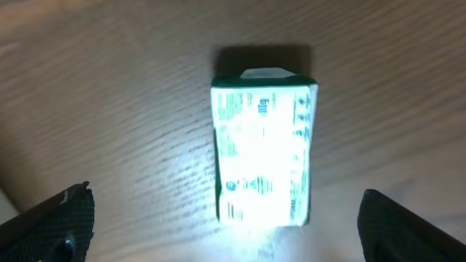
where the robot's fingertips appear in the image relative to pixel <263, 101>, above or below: below
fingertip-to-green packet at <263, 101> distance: 0.081 metres
